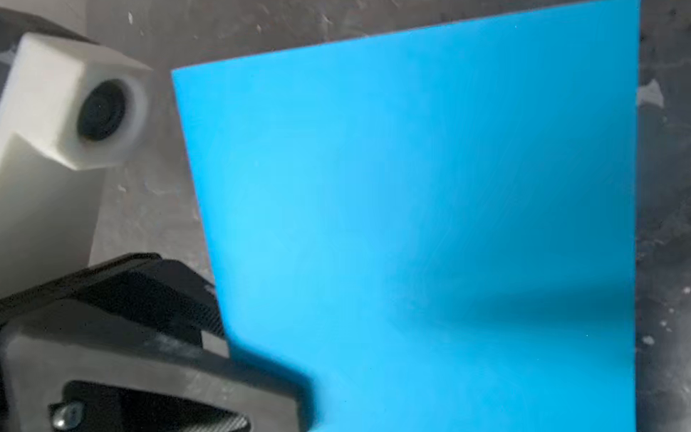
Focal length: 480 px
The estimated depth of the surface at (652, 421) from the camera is 13.2 centimetres.
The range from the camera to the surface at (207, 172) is 13.7 centimetres.
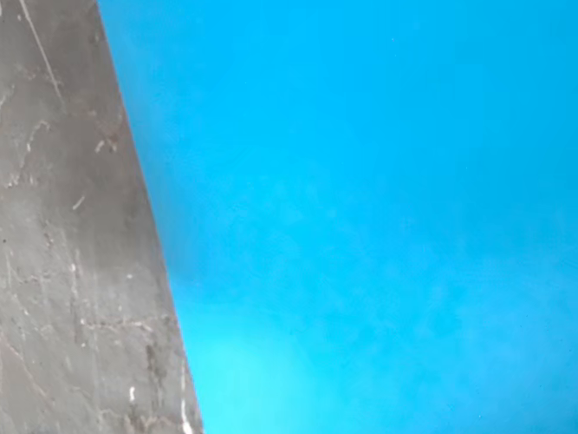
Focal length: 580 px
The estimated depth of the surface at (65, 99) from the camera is 14.5 centimetres.
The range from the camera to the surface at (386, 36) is 6.2 centimetres.
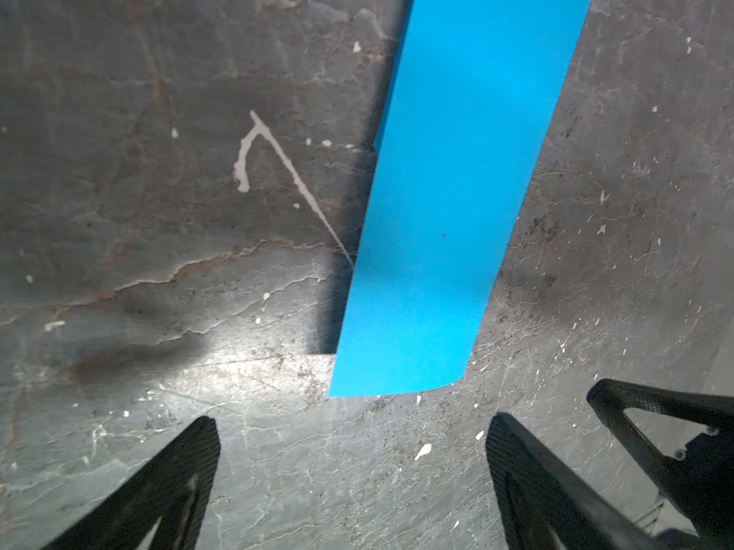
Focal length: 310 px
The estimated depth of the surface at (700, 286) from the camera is 39.5 centimetres.
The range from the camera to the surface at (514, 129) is 15.0 centimetres.
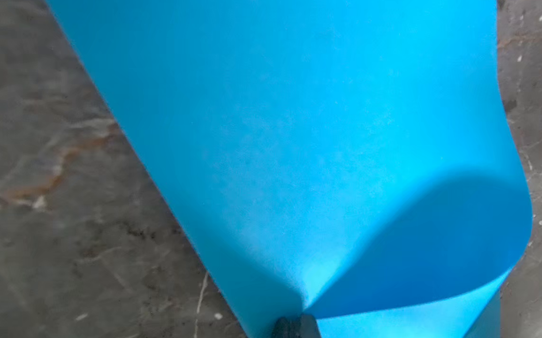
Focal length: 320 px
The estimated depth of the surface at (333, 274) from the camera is 9.6 centimetres.
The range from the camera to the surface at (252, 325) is 9.1 centimetres.
